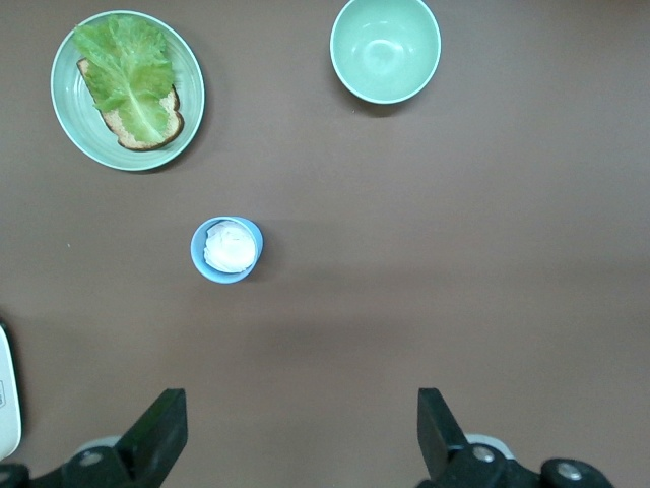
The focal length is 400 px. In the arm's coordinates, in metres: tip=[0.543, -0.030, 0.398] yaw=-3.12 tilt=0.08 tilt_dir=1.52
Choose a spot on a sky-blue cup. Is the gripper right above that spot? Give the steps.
Sky-blue cup: at (197, 246)
Going straight down, the gripper lands at: (322, 243)
Error right in the image ~ -0.150 m
Error up in the image ~ 0.013 m
Image right, in the arm's axes = (cos(yaw), sin(yaw)) = (cos(-3.12), sin(-3.12)) = (-1.000, -0.022)
Image up, in the arm's axes = (-sin(yaw), cos(yaw)) = (0.022, -1.000)
Move = error right * image right + error up * image up = -0.150 * (-1.000, -0.022) + 0.013 * (0.022, -1.000) = (0.150, -0.010) m
Goal = tip + move = (0.543, -0.030) + (0.150, -0.010) = (0.693, -0.040) m
Distance to move = sqrt(0.150**2 + (-0.010)**2) = 0.150 m
Lined up (within 0.02 m)? 0.150 >= 0.02, so no
